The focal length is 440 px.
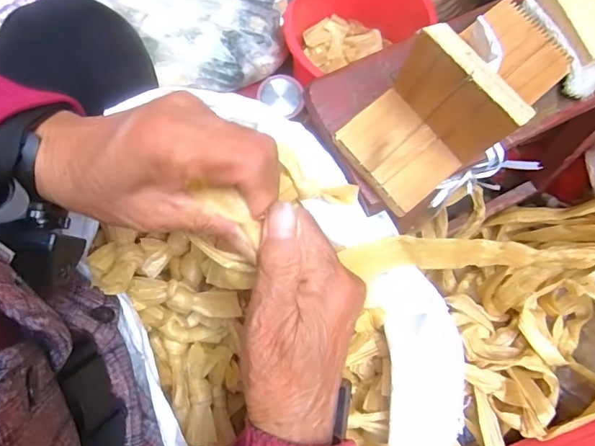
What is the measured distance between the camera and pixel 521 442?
62.4cm

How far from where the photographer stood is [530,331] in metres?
0.620

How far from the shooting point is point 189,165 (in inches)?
7.39

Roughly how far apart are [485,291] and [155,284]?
0.519 meters

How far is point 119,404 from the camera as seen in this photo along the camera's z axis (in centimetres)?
27.5

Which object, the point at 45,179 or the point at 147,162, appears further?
the point at 45,179

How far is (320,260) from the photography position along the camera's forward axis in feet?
0.717

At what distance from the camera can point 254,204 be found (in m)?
0.206

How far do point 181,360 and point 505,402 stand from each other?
49.3 cm

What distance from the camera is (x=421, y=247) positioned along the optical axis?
376 millimetres

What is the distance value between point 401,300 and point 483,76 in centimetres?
17.8

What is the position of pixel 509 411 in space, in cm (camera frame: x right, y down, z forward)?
(29.0, 25.8, 62.4)

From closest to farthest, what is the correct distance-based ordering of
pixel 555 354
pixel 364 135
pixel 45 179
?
pixel 45 179, pixel 364 135, pixel 555 354

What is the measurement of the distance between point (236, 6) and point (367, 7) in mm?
237

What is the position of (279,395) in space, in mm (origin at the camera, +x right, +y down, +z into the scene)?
(-9, 82, 212)

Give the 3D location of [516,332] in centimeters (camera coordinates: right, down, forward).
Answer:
(31.5, 15.7, 65.2)

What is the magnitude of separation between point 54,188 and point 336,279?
5.67 inches

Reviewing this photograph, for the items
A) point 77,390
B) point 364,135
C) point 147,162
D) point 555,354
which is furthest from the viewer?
point 555,354

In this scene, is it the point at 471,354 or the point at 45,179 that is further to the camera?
the point at 471,354

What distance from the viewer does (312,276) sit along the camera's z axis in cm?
21.7

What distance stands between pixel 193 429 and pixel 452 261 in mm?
257

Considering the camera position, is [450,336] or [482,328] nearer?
[450,336]

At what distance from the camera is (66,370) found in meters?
0.243
